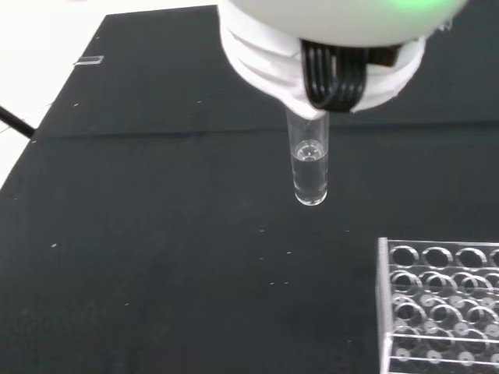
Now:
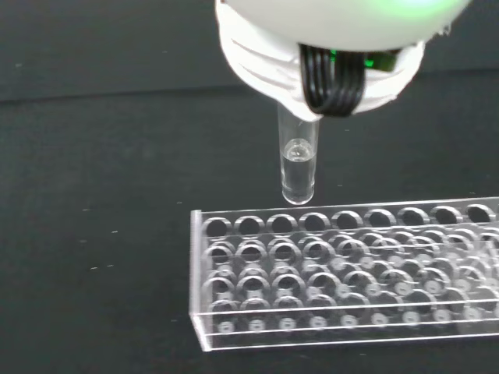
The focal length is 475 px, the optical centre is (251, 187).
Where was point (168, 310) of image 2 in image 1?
[345, 330]
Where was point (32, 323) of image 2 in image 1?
[223, 327]
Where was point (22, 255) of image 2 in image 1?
[211, 265]
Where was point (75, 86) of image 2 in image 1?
[249, 121]
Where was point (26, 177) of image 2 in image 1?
[212, 198]
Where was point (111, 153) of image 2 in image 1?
[284, 182]
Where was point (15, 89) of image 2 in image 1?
[199, 123]
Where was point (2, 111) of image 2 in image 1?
[189, 141]
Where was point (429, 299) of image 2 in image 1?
out of view
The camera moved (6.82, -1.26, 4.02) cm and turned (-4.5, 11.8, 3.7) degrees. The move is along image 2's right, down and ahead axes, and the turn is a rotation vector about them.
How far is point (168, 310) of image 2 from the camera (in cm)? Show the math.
Match in image 1: (345, 330)
Lens distortion: small
Without the rotation = (345, 330) rotated by (4.5, -11.8, -3.7) degrees = (253, 285)
Parallax in x = 253 − 168 = 85 px
Pixels from centre = 253 − 251 = 2 px
Depth = (focal length × move right − pixels from centre × move ahead) / parallax = (475 × 6.82 − 2 × 4.02) / 85 = (3239.5 − 8.04) / 85 = 3231.46 / 85 = 38.0 cm
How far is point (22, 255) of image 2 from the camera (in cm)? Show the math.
Match in image 1: (211, 265)
Lens distortion: small
Without the rotation = (211, 265) rotated by (4.5, -11.8, -3.7) degrees = (114, 235)
Parallax in x = 114 − 22 = 92 px
Pixels from centre = 114 − 251 = -137 px
Depth = (focal length × move right − pixels from centre × move ahead) / parallax = (475 × 6.82 − (-137) × 4.02) / 92 = (3239.5 − (-550.74)) / 92 = 3790.24 / 92 = 41.2 cm
